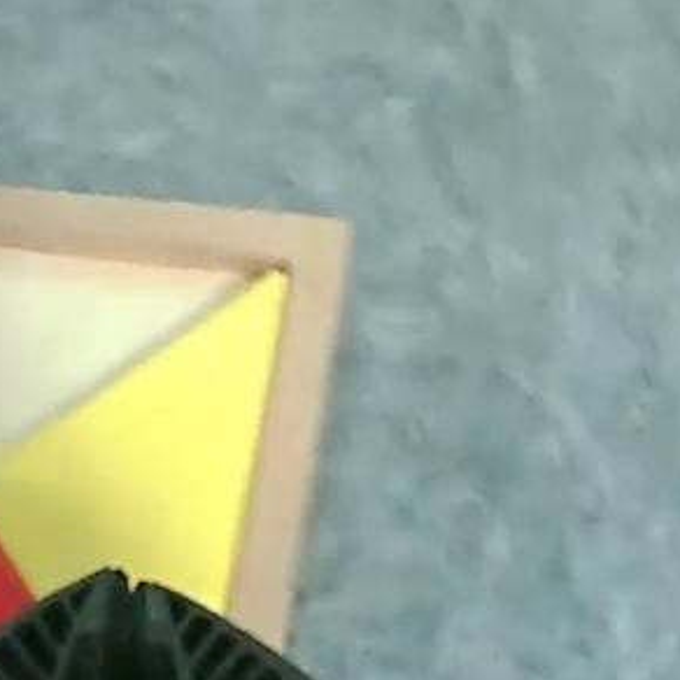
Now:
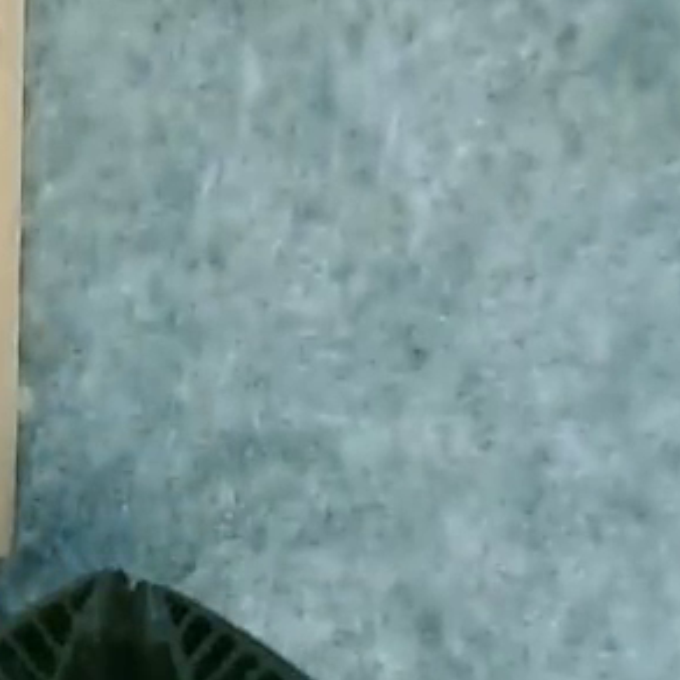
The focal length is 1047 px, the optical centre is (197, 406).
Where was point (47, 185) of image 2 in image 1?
[313, 597]
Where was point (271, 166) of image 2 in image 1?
[505, 620]
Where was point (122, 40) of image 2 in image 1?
[392, 489]
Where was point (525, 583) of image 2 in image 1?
out of view
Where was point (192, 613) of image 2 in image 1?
on the gripper
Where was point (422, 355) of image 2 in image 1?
out of view
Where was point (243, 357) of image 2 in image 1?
out of view
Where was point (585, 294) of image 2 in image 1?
out of view
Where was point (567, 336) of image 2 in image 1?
out of view
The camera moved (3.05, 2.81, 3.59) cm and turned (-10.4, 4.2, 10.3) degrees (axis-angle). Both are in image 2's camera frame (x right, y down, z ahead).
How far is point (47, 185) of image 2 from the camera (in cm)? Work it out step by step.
In image 1: (313, 597)
Lens distortion: small
Corrected for the turn = (313, 597) rotated by (10.4, -4.2, -10.3) degrees = (250, 389)
Shift in y = 389 − 185 = 204 px
Pixels from centre = 389 − 406 = -17 px
Depth = (focal length × move down − pixels from centre × move ahead) ÷ shift = (1047 × 2.81 − (-17) × 3.59) ÷ 204 = (2942.07 − (-61.03)) ÷ 204 = 3003.1 ÷ 204 = 14.7 cm
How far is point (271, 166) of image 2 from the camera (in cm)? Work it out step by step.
In image 1: (505, 620)
Lens distortion: small
Corrected for the turn = (505, 620) rotated by (10.4, -4.2, -10.3) degrees = (435, 376)
Shift in y = 376 − 166 = 210 px
Pixels from centre = 376 − 406 = -30 px
Depth = (focal length × move down − pixels from centre × move ahead) ÷ shift = (1047 × 2.81 − (-30) × 3.59) ÷ 210 = (2942.07 − (-107.7)) ÷ 210 = 3049.77 ÷ 210 = 14.5 cm
